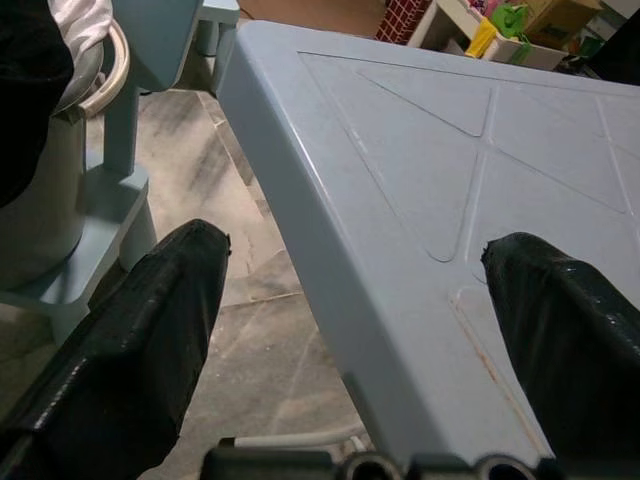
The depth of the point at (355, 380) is 0.15m.
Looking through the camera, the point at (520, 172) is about 0.24m away.
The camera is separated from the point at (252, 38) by 0.21m.
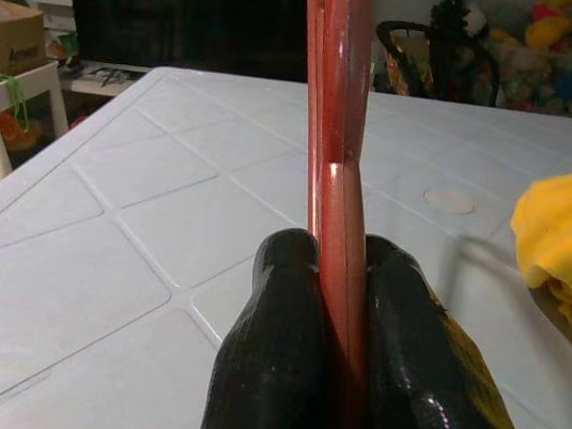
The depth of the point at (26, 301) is 0.25m.
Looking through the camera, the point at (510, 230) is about 0.38m away.
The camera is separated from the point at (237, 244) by 0.32m.
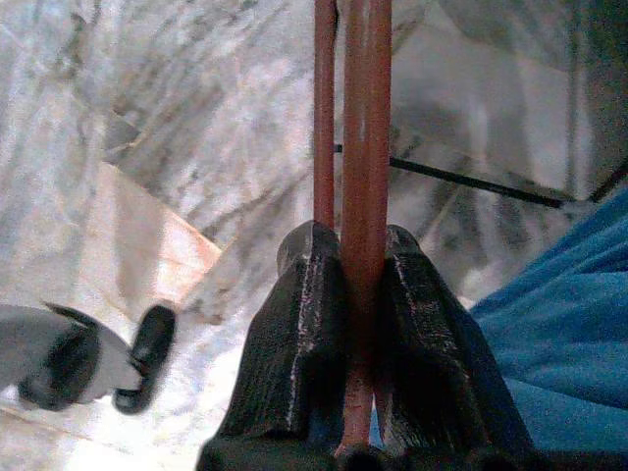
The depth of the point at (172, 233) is 0.78m.
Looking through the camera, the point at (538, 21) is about 0.94m away.
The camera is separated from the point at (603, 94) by 0.89m.
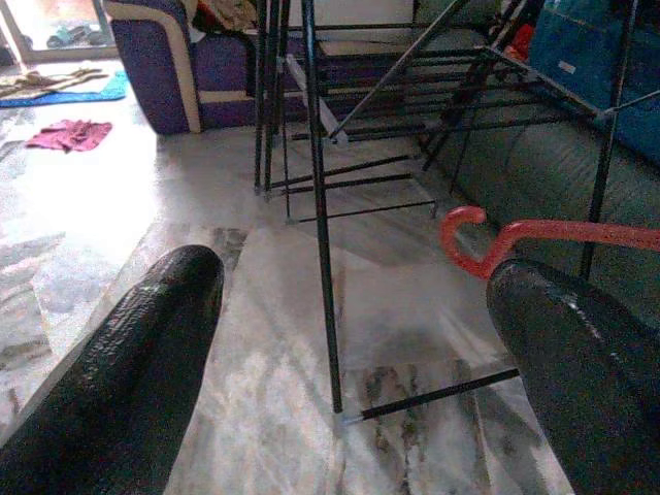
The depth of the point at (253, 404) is 0.84m.
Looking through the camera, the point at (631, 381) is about 0.06m away.
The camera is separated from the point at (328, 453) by 0.78m.
